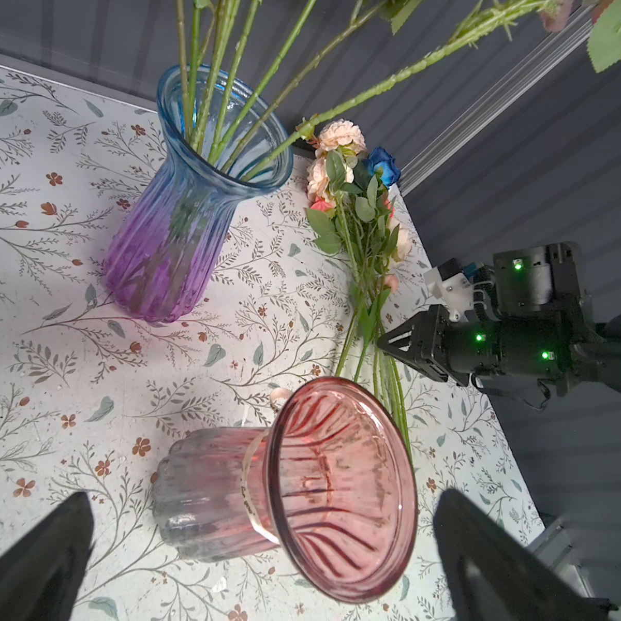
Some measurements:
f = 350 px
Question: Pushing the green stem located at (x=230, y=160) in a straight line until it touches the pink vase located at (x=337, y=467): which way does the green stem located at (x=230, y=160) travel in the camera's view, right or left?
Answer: Right.

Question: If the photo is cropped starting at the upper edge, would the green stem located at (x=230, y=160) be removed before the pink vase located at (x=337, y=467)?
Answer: Yes.

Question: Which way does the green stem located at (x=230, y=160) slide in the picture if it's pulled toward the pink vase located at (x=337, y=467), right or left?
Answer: Right.

